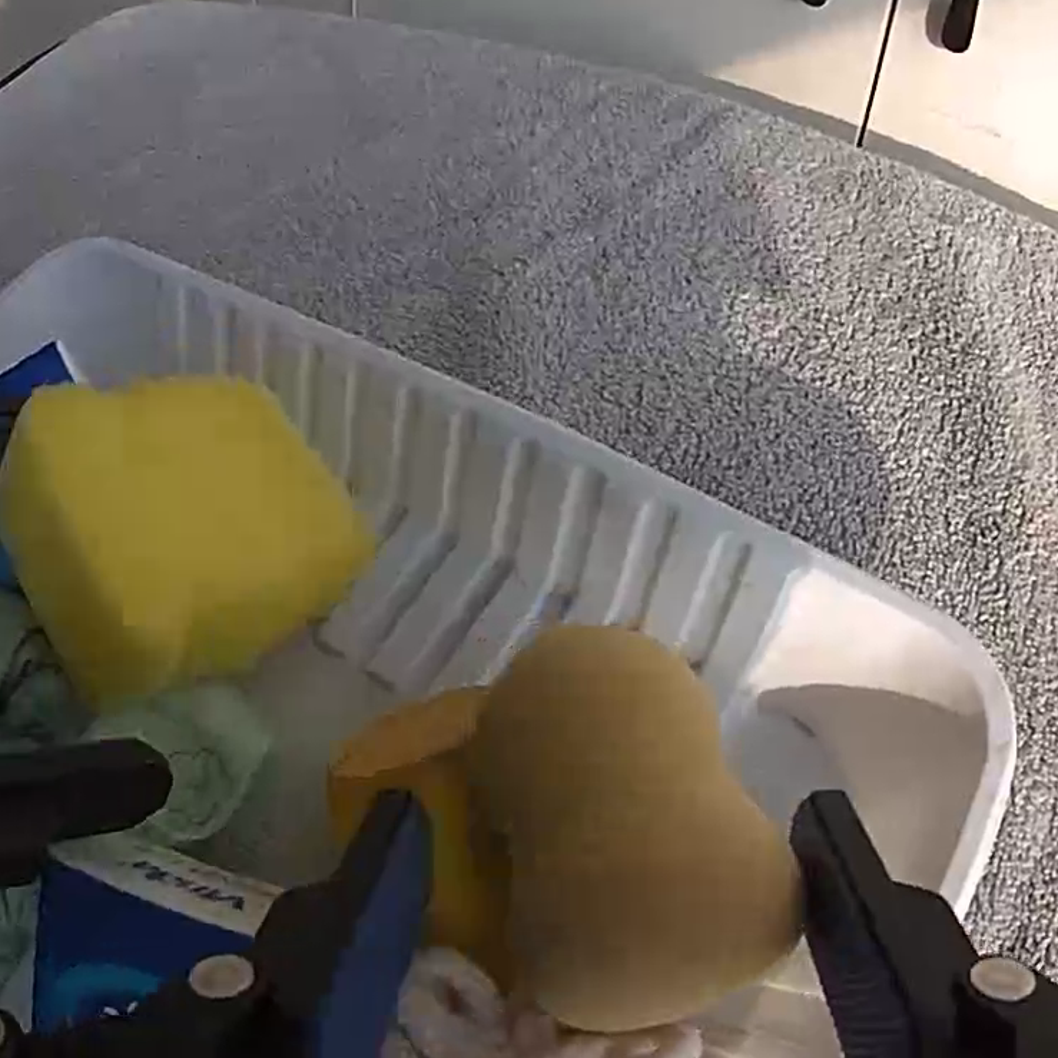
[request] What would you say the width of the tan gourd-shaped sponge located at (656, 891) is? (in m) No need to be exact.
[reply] 0.03 m.
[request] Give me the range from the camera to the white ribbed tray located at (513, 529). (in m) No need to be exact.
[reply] 0.19 m.
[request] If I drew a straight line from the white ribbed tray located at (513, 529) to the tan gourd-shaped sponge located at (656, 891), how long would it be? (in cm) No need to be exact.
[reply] 10 cm.
